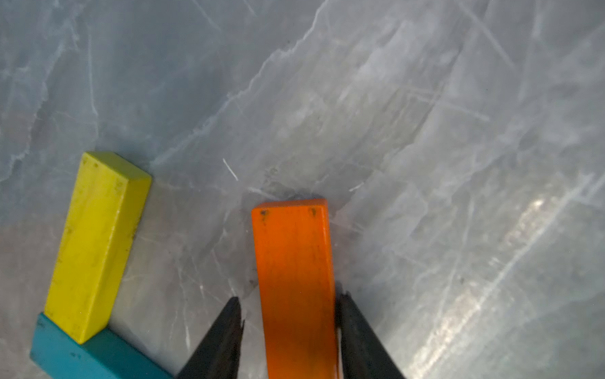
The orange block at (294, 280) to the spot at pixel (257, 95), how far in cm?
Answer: 7.3cm
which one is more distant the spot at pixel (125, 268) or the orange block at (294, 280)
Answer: The spot at pixel (125, 268)
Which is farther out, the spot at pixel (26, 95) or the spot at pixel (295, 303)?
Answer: The spot at pixel (26, 95)
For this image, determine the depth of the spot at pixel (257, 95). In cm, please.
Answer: 9.8cm
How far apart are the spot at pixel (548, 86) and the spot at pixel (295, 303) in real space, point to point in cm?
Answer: 11.0cm
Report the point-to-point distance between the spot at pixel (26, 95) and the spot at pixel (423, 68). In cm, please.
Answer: 21.3cm
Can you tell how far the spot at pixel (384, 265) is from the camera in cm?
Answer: 9.6cm
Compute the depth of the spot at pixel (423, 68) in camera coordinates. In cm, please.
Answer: 8.5cm
